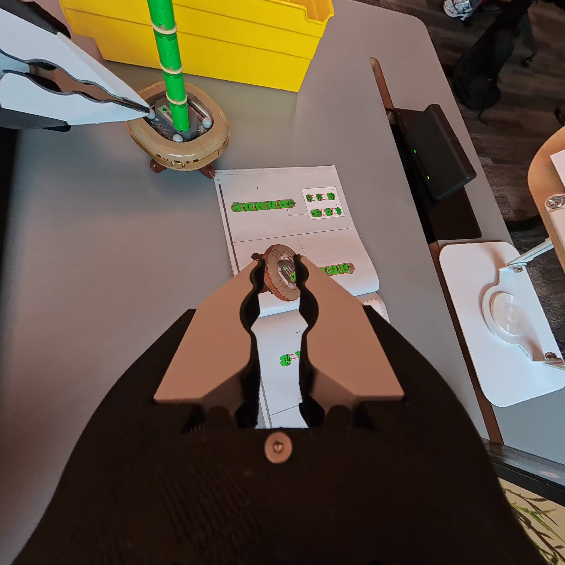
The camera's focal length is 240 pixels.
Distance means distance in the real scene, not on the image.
how far point <450, 192> from point <62, 181>
Round it. Tell me briefly.

Roughly 50 cm.

how far point <83, 257> from point <168, 154>
Round it. Tell me briefly.

Roughly 13 cm.

how far point <510, 320> from point <387, 294>
Round it. Tell me briefly.

Roughly 19 cm.

checking depth order, point <387, 294> or point <306, 384> nearer the camera? Tell me briefly.

Point <306, 384> is closest.

Out of point <450, 192> and point <83, 257>, which is closer in? Tell me briefly.

Point <83, 257>, by the look of it.

What depth would a depth sensor at the camera report for point <510, 320>? Round it. Tell me briefly.

I'd say 34 cm.

Determine whether point <168, 154> is located at a distance greater than 35 cm from the camera.

no

